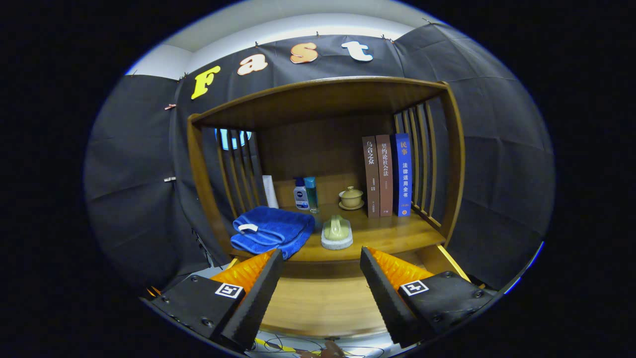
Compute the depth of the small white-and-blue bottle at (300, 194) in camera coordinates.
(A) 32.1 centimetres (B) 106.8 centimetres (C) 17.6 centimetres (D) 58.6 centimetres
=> D
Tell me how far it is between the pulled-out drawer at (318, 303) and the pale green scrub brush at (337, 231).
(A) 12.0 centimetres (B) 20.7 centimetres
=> B
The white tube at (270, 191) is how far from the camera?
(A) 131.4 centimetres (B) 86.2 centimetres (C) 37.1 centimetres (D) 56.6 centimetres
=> D
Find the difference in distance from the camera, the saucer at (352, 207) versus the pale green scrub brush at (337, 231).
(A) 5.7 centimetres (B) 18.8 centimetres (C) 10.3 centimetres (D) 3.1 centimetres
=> B
